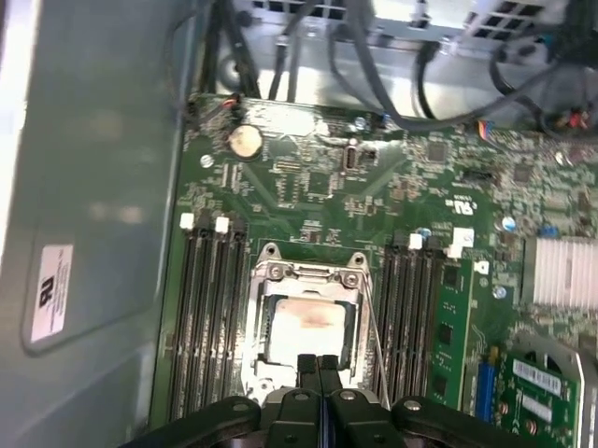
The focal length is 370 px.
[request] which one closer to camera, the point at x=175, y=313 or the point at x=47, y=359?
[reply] The point at x=47, y=359.
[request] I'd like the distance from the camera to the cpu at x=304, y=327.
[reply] 22.3 cm.
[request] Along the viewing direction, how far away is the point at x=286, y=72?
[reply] 25.5 cm.
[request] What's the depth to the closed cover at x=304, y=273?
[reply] 22.7 cm.
